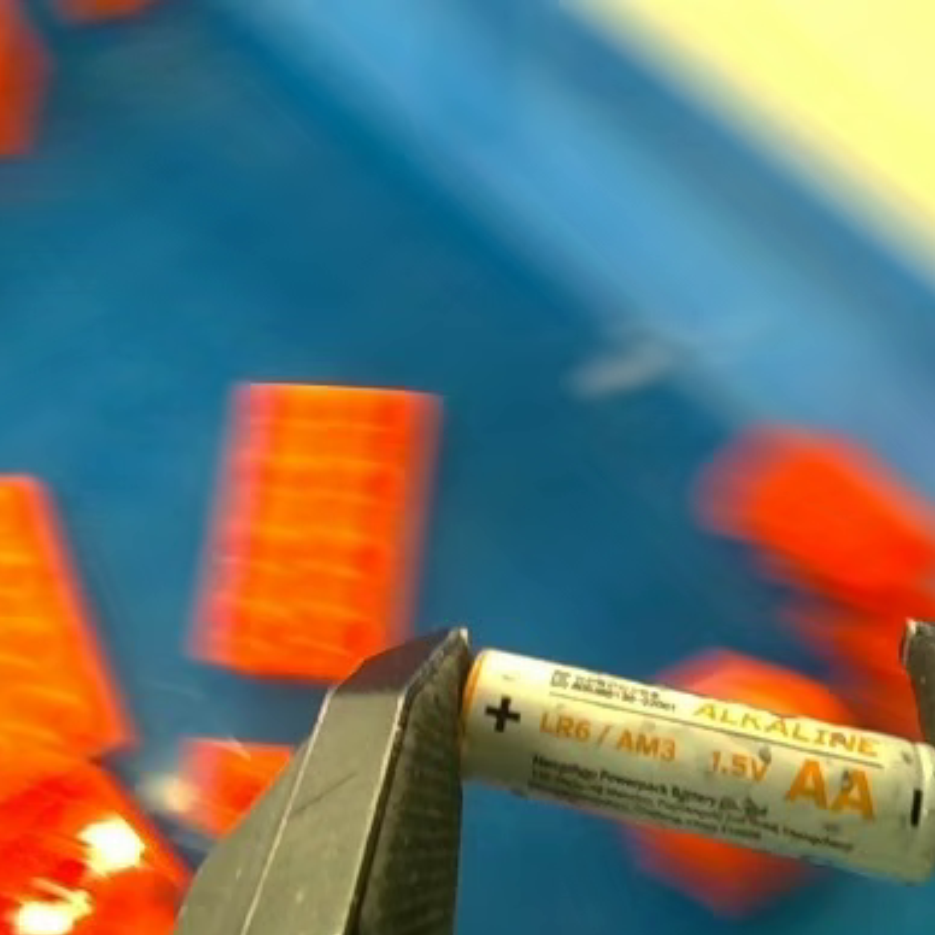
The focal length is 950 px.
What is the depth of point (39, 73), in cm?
24.8
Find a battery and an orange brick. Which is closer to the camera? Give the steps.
Battery: at (808, 789), depth: about 8.9 cm
Orange brick: at (321, 507), depth: about 19.9 cm
Comparison: 8.9 < 19.9
Closer: battery
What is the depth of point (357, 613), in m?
0.191
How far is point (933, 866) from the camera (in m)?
0.089
